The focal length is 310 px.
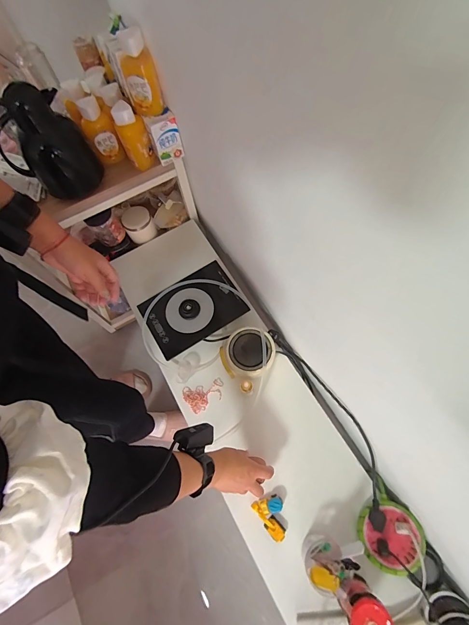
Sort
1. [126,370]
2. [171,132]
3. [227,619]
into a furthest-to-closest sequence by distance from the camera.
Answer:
[126,370] → [227,619] → [171,132]

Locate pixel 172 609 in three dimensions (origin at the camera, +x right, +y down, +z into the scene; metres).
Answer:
(-0.194, 0.923, 0.971)

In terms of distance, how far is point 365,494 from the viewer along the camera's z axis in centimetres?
65.4

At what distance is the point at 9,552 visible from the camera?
21.2 cm

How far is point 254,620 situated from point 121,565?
0.449 m

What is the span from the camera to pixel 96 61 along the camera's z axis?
0.882 m

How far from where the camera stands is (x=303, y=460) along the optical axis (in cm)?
71.5

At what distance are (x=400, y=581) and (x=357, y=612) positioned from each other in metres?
0.163

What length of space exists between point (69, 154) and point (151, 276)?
411 mm

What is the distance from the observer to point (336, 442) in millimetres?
720

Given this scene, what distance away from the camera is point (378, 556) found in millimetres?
600

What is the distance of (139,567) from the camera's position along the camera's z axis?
3.321 feet

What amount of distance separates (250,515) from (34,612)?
2.716 feet

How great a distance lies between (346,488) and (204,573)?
0.670 metres

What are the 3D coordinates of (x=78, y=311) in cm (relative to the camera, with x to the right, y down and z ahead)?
(-34.1, -0.3, 68.3)

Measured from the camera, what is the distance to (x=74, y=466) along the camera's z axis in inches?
8.74

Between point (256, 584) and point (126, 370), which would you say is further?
point (126, 370)

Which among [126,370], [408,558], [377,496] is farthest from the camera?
[126,370]

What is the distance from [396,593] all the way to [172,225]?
3.442 ft

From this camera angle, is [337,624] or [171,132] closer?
[337,624]

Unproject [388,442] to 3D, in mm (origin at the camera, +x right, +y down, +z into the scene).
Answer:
(286, 241, 579)

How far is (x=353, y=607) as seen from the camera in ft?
1.660

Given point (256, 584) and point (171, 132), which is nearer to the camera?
point (171, 132)
